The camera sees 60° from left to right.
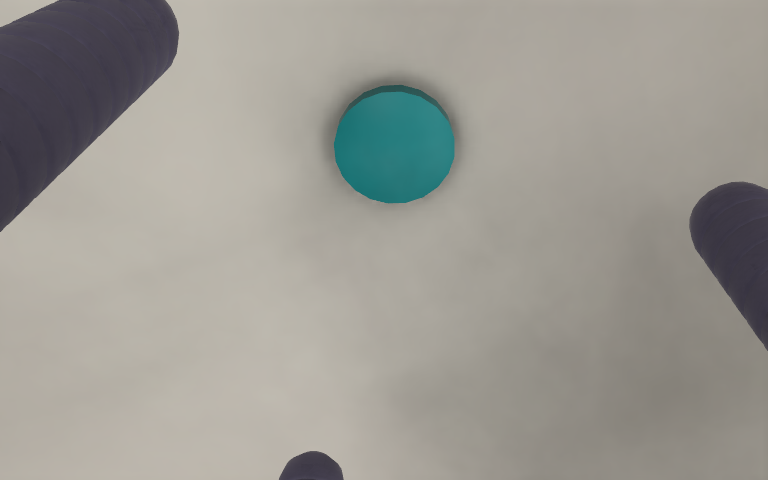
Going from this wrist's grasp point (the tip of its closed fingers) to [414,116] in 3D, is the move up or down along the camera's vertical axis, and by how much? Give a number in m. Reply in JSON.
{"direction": "up", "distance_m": 0.039}

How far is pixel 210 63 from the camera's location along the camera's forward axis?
19.0 centimetres

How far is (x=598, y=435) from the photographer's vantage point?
26.4cm

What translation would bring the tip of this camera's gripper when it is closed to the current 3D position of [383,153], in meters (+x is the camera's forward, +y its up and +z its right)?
(0.051, 0.029, -0.002)

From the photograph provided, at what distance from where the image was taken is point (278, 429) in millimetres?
267

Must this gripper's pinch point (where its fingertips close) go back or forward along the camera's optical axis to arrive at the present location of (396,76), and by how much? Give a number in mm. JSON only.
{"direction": "forward", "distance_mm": 49}

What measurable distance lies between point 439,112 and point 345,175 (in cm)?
3.4

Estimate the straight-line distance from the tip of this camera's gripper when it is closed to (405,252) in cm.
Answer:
8.1

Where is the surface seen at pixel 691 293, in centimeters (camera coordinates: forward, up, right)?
(22.7, -1.8, 10.6)

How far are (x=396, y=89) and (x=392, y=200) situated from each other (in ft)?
0.113

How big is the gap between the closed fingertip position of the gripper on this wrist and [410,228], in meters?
0.076

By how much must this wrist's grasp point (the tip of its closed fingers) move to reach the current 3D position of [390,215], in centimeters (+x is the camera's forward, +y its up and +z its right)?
(7.3, 1.2, 0.0)

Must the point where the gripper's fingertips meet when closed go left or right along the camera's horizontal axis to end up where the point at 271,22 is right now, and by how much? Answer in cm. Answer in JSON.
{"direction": "left", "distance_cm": 3.3}

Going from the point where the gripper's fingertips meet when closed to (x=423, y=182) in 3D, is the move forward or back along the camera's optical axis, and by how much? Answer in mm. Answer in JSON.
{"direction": "forward", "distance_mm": 58}

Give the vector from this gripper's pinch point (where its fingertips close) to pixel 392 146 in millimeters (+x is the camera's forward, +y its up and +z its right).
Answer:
(50, 31, 0)

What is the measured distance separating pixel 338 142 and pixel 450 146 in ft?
0.108

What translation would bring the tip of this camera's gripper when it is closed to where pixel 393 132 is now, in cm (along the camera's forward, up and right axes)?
(4.8, 3.5, 0.0)

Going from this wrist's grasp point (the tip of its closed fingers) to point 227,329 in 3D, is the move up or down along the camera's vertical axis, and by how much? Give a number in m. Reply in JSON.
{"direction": "down", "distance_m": 0.029}

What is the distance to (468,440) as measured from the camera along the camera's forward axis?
268 millimetres

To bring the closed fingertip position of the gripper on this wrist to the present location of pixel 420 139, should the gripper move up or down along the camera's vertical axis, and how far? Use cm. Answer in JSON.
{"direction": "up", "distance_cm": 3.3}
